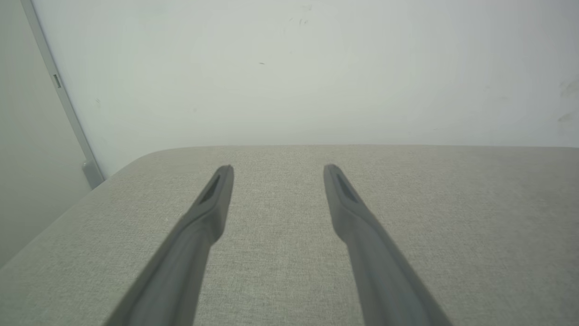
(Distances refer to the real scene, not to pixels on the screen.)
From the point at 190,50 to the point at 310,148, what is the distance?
424 mm

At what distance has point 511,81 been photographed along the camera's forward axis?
1.887ft

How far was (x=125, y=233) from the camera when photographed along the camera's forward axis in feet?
0.960

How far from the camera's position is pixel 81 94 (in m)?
0.678

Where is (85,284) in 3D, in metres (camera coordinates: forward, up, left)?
(0.233, -0.129, 0.216)

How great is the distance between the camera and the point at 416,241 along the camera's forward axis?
26.1 centimetres

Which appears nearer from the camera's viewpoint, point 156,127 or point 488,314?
point 488,314

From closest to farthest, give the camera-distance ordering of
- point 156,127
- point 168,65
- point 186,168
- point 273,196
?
1. point 273,196
2. point 186,168
3. point 168,65
4. point 156,127

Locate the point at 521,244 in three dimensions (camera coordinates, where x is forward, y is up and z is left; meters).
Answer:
(0.250, -0.094, -0.265)

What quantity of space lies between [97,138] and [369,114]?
2.947ft

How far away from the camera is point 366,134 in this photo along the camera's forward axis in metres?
0.674

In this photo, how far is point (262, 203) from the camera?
327mm

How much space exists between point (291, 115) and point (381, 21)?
1.063 feet

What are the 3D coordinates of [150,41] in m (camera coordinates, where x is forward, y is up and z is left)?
(0.588, 0.326, 0.373)

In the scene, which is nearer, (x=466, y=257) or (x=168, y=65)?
(x=466, y=257)

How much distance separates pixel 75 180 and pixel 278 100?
729 millimetres

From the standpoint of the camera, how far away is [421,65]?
0.574 m

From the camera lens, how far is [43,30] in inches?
22.95

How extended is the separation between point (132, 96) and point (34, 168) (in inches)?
13.10

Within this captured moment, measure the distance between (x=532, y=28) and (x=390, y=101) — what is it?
37.2 cm

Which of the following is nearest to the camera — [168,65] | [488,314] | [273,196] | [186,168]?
[488,314]

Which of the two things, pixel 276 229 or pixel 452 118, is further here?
pixel 452 118

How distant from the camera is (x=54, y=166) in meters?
0.656
